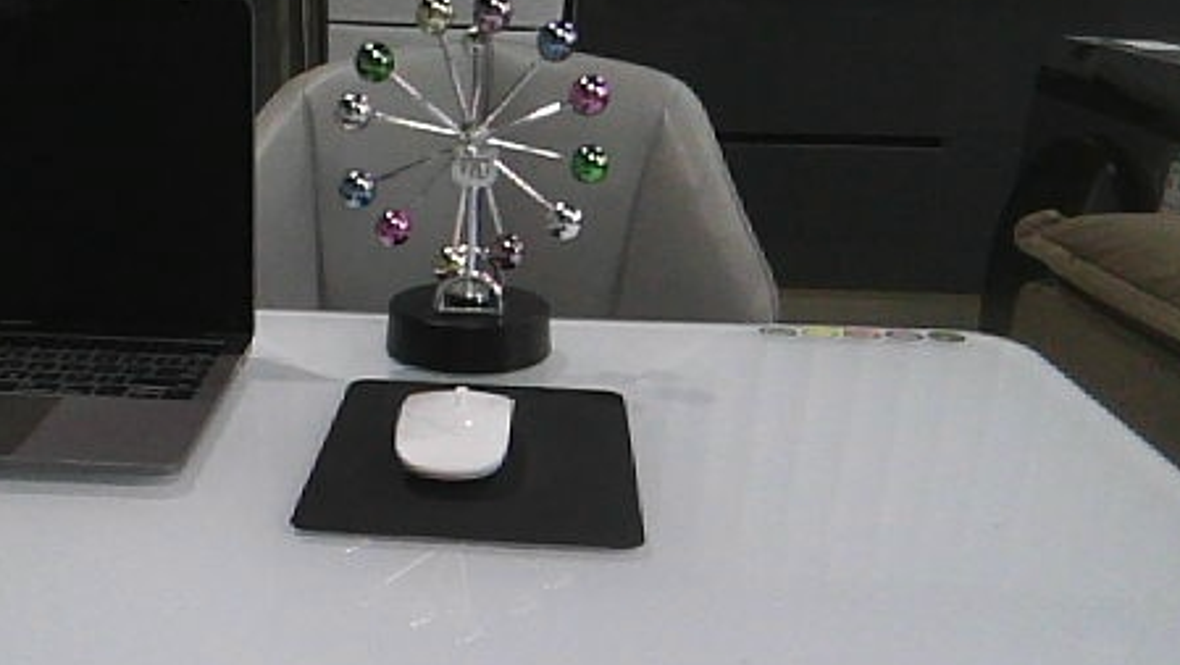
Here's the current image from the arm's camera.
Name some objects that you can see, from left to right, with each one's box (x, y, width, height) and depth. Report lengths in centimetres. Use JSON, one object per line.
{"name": "gray chair", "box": [255, 42, 523, 279], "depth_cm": 97.5}
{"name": "black mouse pad", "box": [292, 378, 352, 171], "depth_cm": 65.7}
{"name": "white computer mouse", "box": [394, 386, 121, 95], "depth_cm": 64.8}

